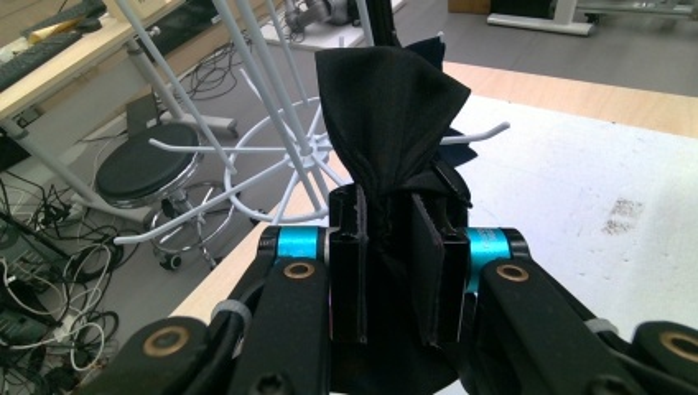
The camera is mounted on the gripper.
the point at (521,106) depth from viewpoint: 0.494 metres
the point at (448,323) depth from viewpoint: 0.079 metres
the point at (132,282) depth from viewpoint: 1.293 metres
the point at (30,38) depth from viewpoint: 1.226 metres
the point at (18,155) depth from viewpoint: 2.079 metres
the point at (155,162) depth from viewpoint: 1.014 metres
